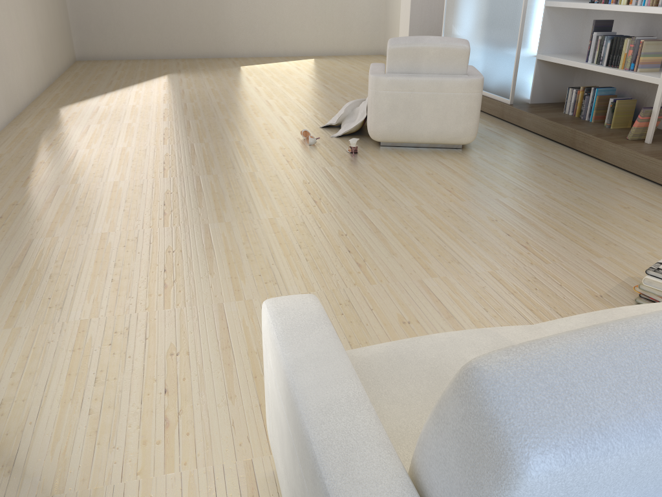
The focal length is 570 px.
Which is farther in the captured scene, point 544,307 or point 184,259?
point 184,259

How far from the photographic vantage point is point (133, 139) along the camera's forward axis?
487 cm

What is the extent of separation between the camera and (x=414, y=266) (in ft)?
9.00

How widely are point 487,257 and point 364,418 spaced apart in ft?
6.70

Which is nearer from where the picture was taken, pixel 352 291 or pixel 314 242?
pixel 352 291

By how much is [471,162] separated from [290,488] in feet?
11.7

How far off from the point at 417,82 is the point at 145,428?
11.4 ft

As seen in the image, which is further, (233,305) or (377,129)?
(377,129)

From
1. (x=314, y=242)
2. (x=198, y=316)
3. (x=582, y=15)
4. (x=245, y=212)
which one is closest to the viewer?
(x=198, y=316)

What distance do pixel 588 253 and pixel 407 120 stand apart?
81.2 inches

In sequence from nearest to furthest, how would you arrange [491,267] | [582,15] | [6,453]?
[6,453], [491,267], [582,15]

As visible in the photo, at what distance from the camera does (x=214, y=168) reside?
4146mm

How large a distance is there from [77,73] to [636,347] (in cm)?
896

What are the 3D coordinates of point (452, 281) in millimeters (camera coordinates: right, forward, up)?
(553, 2616, -149)

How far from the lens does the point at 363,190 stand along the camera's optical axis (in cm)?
374

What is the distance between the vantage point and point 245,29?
10.00 meters

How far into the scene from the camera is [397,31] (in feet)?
32.6

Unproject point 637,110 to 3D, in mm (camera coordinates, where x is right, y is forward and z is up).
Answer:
(2637, 4929, 1187)

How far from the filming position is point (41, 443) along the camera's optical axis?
1.68 m

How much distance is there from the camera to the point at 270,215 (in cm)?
332

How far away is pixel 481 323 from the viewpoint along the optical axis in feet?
7.53

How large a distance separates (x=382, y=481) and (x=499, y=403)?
0.95ft

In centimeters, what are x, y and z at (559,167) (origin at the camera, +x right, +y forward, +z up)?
(170, 427, 60)
